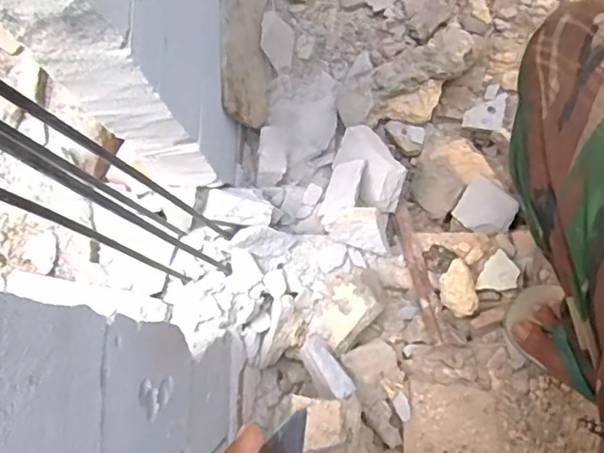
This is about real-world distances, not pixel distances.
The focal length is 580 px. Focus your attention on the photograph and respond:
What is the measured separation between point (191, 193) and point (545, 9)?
590 mm

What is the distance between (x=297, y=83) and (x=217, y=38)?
23.1cm

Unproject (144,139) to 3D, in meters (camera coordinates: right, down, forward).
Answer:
(-0.161, -0.090, 0.607)

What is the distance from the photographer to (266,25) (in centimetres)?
89.6

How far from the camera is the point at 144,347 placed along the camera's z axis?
0.46 metres

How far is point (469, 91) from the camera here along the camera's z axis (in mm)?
857

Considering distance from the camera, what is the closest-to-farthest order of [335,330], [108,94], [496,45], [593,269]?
[593,269]
[108,94]
[335,330]
[496,45]

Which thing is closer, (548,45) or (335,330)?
(548,45)

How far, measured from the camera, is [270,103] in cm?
92.6

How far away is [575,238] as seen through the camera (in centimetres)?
41.6

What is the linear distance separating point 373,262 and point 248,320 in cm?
18.9

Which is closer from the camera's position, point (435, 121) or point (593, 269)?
point (593, 269)

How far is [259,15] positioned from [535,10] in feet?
1.36

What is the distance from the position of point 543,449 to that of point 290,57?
2.187ft

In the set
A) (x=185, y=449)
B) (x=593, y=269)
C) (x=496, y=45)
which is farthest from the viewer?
(x=496, y=45)

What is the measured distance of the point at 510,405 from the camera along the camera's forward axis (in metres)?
0.71

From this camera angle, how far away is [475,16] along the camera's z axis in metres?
0.85

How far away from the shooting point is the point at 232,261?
2.550 feet

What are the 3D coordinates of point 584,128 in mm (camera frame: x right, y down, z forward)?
(200, -70, 398)

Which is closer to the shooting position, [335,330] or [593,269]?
[593,269]

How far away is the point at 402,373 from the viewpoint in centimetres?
74.7

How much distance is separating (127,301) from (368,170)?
36.4 centimetres

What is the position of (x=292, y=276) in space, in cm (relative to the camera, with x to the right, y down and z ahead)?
(-1.2, 6.8, 78.5)
